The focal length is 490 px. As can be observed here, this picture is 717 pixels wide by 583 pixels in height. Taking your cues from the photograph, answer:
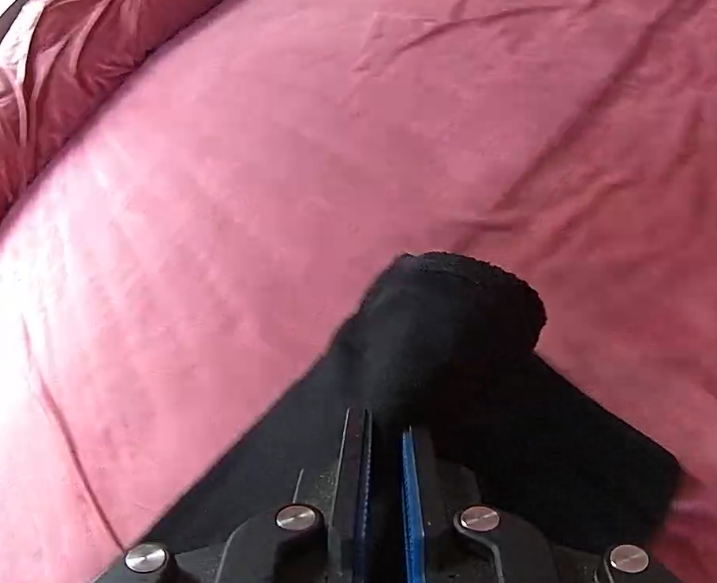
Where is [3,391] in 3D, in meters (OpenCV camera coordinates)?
(-0.444, 0.123, 0.477)

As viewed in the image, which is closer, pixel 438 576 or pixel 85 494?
pixel 438 576

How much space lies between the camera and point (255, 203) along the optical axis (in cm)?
38.9

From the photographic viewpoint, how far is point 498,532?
0.072 meters

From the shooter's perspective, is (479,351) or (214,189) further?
(214,189)

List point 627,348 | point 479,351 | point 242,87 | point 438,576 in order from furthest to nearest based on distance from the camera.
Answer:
point 242,87 > point 627,348 > point 479,351 > point 438,576

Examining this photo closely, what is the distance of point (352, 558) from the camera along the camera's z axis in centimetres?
7.1

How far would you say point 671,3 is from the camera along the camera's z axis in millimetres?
301

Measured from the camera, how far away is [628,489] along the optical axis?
0.168m

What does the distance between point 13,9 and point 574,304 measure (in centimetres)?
185.6

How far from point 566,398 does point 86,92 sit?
3.486 feet

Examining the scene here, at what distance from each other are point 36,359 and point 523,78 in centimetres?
56.0

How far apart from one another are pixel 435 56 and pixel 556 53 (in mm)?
109

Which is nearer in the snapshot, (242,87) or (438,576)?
(438,576)

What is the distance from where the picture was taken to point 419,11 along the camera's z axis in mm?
447

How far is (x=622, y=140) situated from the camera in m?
0.264

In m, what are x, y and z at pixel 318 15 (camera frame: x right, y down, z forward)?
(-0.056, -0.361, 0.561)

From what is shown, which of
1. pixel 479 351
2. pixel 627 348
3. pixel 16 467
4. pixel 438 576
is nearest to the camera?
pixel 438 576

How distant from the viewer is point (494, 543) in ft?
0.226

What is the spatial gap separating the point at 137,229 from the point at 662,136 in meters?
0.482

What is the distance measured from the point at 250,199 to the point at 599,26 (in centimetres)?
33.0

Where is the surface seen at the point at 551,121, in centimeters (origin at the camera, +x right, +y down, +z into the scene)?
(13.0, -11.5, 29.6)

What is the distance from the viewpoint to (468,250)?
0.907 feet
